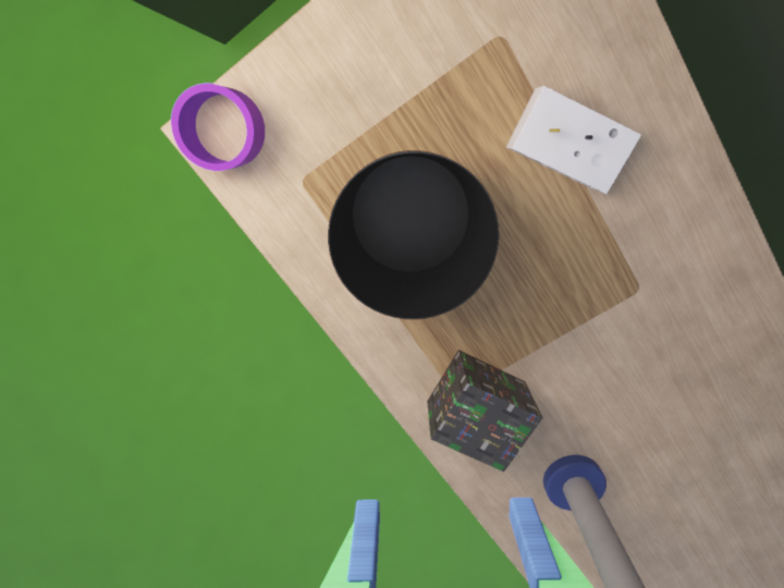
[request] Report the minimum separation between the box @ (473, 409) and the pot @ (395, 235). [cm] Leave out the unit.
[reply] 12
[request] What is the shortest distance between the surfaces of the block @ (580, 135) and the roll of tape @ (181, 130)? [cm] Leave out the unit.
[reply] 29
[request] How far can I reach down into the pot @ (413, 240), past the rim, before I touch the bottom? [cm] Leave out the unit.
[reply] 14
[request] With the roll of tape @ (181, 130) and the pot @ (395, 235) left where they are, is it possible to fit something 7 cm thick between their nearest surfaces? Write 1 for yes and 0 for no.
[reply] 1
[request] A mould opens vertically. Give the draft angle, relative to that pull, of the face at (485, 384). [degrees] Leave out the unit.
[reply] 1
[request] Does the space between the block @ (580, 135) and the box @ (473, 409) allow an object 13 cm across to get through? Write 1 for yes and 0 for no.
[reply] 1
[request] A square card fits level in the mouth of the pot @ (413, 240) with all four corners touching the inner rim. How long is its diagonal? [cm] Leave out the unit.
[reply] 16
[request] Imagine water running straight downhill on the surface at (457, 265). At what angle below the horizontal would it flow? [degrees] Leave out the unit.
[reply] 84
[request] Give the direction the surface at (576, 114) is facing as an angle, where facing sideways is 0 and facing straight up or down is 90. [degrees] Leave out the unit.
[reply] 90
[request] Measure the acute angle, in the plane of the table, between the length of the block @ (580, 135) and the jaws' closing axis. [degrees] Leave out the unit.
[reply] 26
